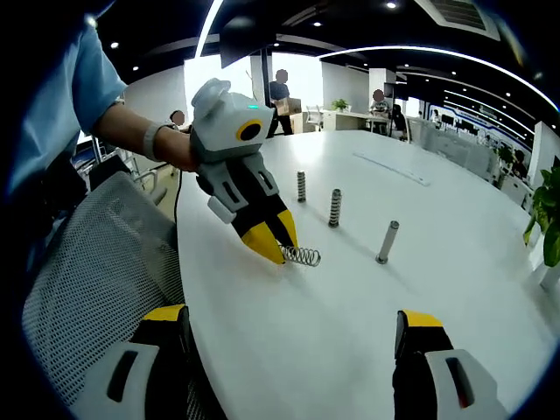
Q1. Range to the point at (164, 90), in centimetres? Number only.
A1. 276

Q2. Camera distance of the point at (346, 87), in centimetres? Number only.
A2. 400

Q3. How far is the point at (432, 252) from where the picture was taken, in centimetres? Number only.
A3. 21

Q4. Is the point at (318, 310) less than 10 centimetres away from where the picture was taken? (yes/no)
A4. no

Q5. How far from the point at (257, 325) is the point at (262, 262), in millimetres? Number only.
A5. 85

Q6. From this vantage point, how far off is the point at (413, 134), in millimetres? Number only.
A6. 1392

